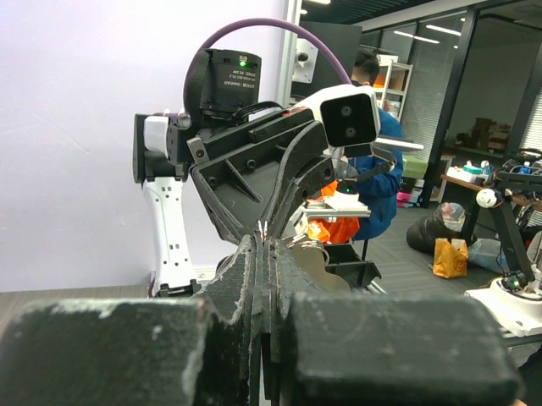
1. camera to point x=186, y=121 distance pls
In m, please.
about 0.325 m
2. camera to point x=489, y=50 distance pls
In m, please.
about 4.005 m
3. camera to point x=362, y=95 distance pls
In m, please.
about 0.250 m
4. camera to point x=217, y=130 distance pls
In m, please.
about 0.306 m
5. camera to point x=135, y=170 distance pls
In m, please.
about 0.570 m
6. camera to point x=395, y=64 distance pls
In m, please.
about 4.811 m
